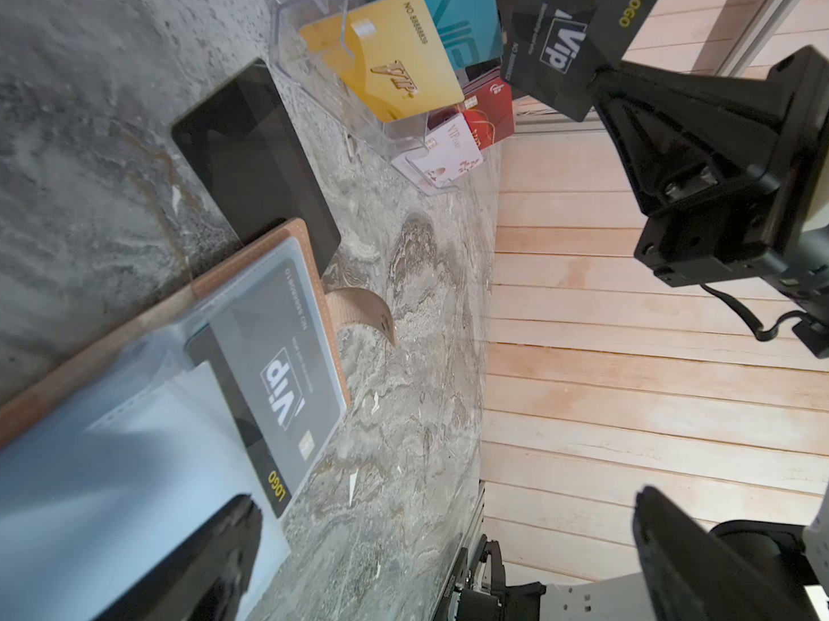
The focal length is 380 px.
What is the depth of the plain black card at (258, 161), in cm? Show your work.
Physical span: about 8.3 cm
Edge pixels: (213, 94), (328, 264)
Span in pixels = sqrt((328 - 213)^2 + (264 - 94)^2) = 205 px
Depth = focal length * physical span / span in pixels = 380 * 8.3 / 205 = 15.4 cm
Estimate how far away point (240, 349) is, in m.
0.132
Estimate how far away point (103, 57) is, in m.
0.096
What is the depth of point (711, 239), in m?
0.185
